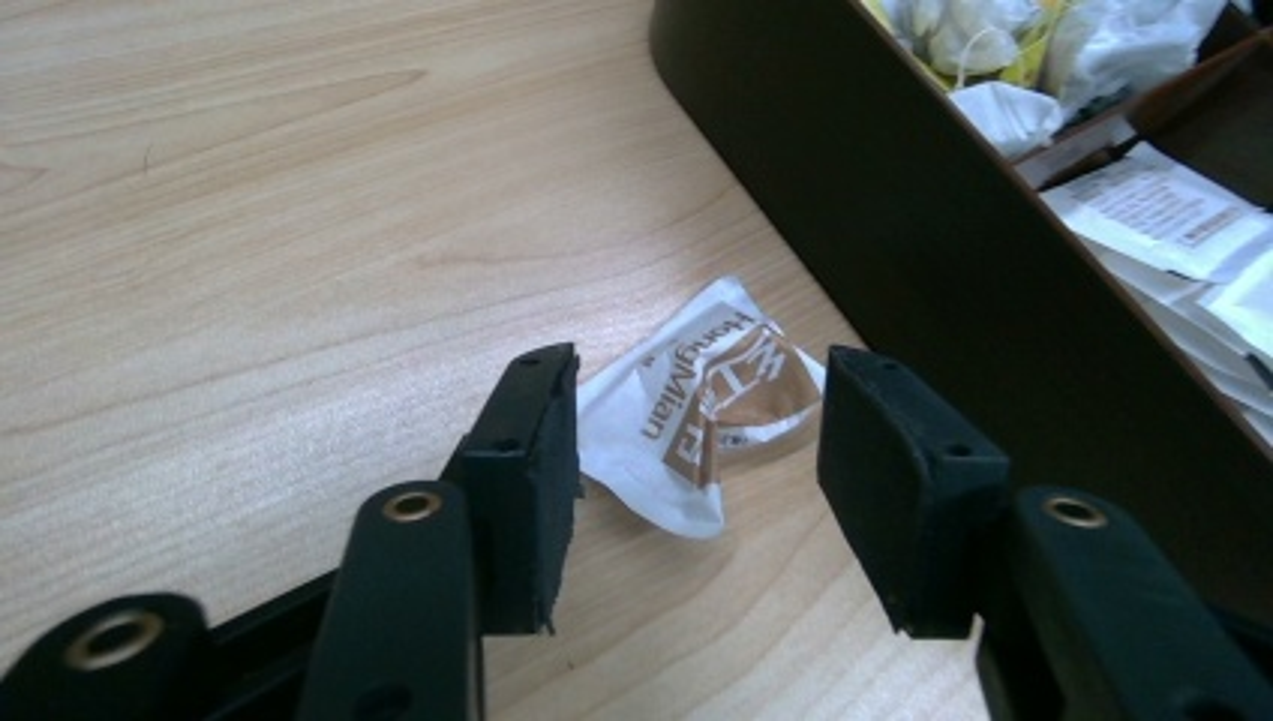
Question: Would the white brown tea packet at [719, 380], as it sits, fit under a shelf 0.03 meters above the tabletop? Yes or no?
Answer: Yes.

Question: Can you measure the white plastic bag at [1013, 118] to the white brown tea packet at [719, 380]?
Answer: About 0.083 meters.

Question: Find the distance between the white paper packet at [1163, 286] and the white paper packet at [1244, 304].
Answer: About 0.016 meters.

